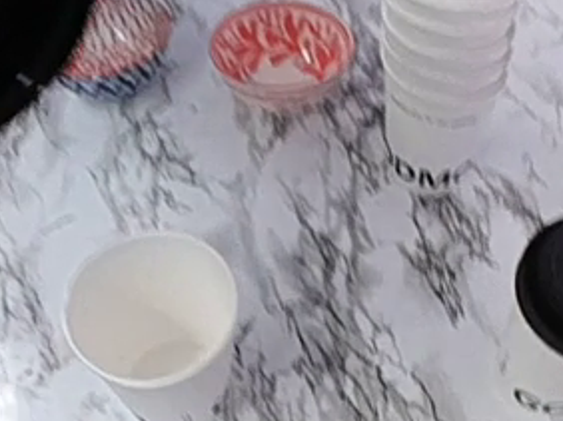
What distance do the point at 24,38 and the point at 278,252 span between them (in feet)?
1.108

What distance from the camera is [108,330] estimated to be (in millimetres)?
369

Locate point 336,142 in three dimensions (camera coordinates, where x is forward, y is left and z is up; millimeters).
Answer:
(542, -44, 53)

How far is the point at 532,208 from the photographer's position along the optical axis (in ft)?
1.629

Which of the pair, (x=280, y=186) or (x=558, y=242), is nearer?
(x=558, y=242)

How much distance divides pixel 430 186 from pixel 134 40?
286 mm

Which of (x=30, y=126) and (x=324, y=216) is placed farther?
(x=30, y=126)

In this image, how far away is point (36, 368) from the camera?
424 mm

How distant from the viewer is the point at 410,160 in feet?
1.565

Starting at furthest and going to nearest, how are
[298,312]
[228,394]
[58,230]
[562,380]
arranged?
[58,230] → [298,312] → [228,394] → [562,380]

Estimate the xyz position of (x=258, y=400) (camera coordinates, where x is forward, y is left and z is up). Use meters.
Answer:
(0.412, 0.013, -0.116)

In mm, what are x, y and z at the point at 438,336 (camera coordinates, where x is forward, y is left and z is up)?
(436, -102, -82)

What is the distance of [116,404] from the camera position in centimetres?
40.9

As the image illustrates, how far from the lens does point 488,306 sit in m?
0.448

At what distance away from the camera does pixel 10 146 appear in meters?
0.549

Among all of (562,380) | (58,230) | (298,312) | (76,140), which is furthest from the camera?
(76,140)

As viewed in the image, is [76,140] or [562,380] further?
[76,140]

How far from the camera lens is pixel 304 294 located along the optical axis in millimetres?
457

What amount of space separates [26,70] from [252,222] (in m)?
0.343

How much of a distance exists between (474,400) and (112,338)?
221 millimetres

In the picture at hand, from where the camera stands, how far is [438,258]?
472 millimetres

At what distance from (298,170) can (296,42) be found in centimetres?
12.4

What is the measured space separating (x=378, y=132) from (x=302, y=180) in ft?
0.258
